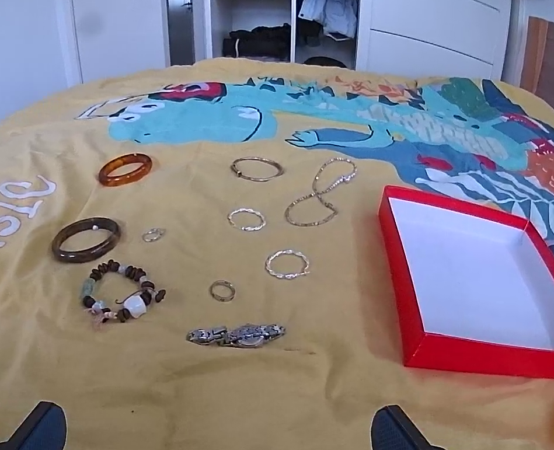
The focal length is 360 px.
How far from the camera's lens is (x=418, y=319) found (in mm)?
233

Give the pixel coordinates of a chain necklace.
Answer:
(319, 194)

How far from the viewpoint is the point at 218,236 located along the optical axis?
354 millimetres

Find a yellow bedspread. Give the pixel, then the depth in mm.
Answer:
(211, 430), 183 mm

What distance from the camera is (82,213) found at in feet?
1.233

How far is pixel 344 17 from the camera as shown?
1423 millimetres

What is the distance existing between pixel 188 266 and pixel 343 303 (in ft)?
0.453

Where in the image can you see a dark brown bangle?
[86,239]

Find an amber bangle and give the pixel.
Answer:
(125, 170)

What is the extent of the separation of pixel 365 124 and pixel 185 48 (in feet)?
5.415

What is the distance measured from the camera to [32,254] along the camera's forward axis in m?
0.305

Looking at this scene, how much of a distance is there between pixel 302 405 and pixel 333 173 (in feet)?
1.105

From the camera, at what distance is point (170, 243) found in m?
0.339

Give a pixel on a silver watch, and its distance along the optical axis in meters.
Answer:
[236, 335], 0.247 meters

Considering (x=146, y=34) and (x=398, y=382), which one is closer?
(x=398, y=382)

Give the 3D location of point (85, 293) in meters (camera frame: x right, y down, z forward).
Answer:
(-0.158, 0.052, 0.265)

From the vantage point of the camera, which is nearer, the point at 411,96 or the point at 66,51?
the point at 411,96

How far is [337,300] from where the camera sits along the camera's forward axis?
0.288 m

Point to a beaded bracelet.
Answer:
[122,294]

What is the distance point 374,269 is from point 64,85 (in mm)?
2566

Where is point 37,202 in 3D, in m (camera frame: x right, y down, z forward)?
(-0.306, -0.044, 0.396)

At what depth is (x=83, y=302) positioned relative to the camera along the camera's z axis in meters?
0.257

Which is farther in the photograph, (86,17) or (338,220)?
(86,17)
